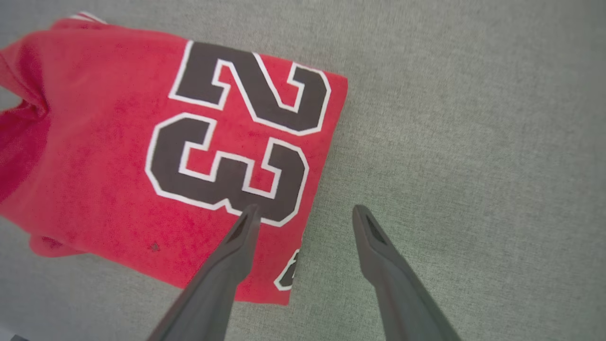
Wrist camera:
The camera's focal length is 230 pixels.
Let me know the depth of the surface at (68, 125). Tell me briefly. About 120 mm.
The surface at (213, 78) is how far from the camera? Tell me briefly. Maybe 124 mm.
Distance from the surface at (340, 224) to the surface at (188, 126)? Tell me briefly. Looks like 106 mm.
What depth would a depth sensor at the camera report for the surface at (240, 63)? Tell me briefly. Its depth is about 126 mm.
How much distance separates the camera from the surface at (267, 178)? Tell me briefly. Depth: 121 mm.
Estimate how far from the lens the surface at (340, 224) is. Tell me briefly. The camera is 152 mm from the surface at (340, 224).
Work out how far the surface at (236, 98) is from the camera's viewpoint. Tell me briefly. Around 124 mm.
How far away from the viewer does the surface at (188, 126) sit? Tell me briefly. 119 mm.
